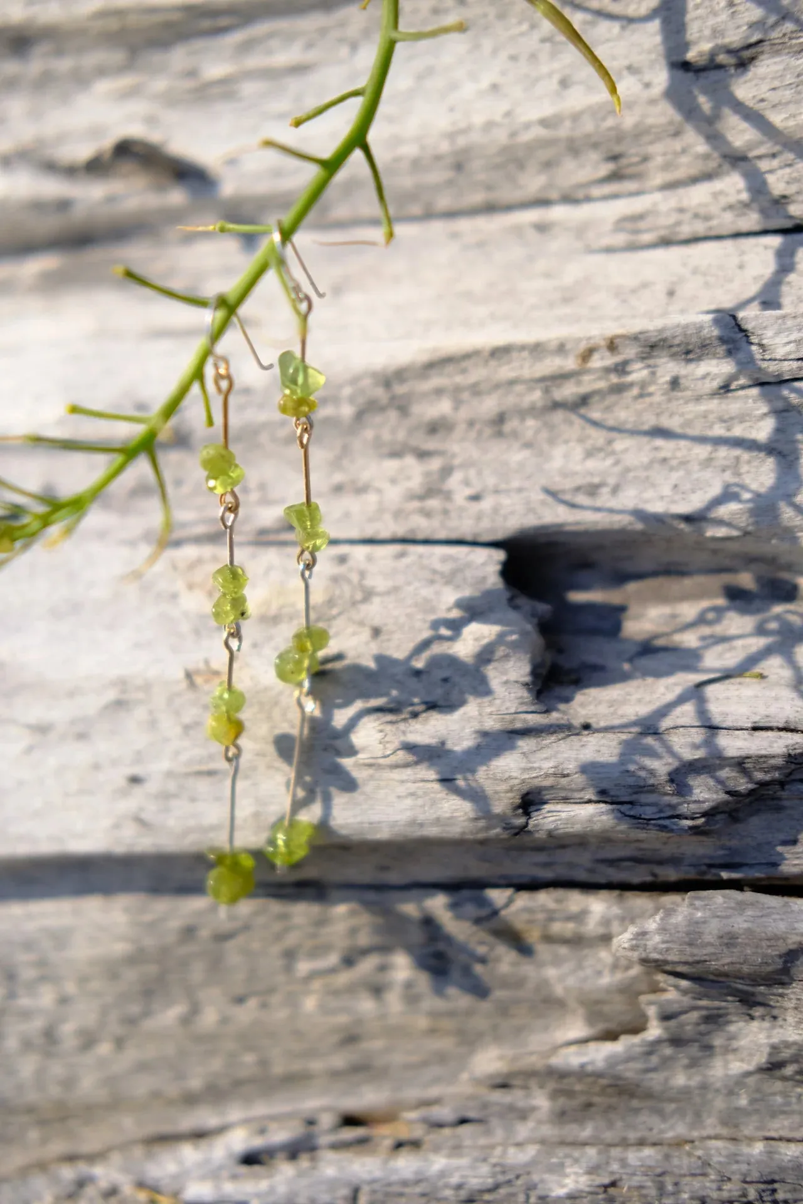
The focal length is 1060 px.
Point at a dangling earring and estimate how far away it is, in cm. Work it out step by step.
Position in the image: (307, 555)
Edge pixels: (278, 227), (293, 863)
Size in pixels = √((293 - 278)² + (863 - 227)²) = 636 px
True size ≈ 8.2 cm
Distance = focal length · true size / size in pixels = 1060 · 8.2 / 636 = 13.7 cm
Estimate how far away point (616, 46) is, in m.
0.143
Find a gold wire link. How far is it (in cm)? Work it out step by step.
Position in the image: (223, 390)
Edge pixels: (221, 355), (226, 447)
Size in pixels = √((226 - 221)² + (447 - 355)²) = 92 px
True size ≈ 1.1 cm
Distance = focal length · true size / size in pixels = 1060 · 1.1 / 92 = 12.7 cm
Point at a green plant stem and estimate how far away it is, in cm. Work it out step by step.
Position in the image: (160, 288)
Edge pixels: (112, 269), (206, 306)
Size in pixels = √((206 - 112)² + (306 - 269)²) = 101 px
True size ≈ 1.1 cm
Distance = focal length · true size / size in pixels = 1060 · 1.1 / 101 = 11.5 cm
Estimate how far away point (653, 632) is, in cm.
14.4
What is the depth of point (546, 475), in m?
0.144
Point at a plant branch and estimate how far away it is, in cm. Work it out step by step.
Position in the image: (379, 194)
Edge pixels: (366, 141), (390, 241)
Size in pixels = √((390 - 366)² + (241 - 141)²) = 103 px
True size ≈ 1.2 cm
Distance = focal length · true size / size in pixels = 1060 · 1.2 / 103 = 12.3 cm
